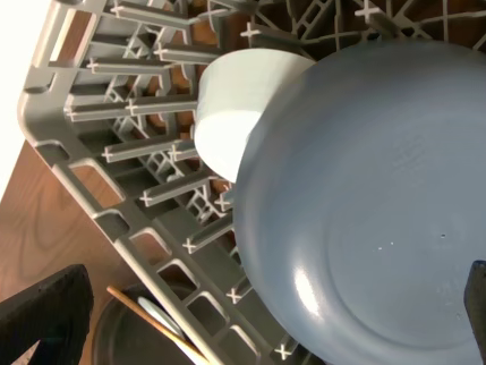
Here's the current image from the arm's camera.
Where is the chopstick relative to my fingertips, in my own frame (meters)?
Left 0.203 m, down 0.277 m, forward 0.274 m.

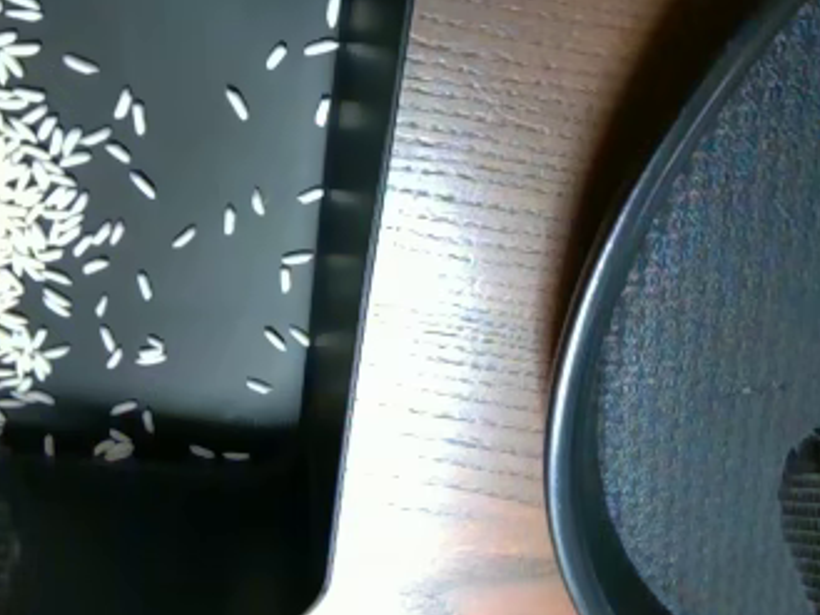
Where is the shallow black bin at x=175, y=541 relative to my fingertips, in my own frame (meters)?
Left 0.054 m, down 0.088 m, forward 0.065 m.

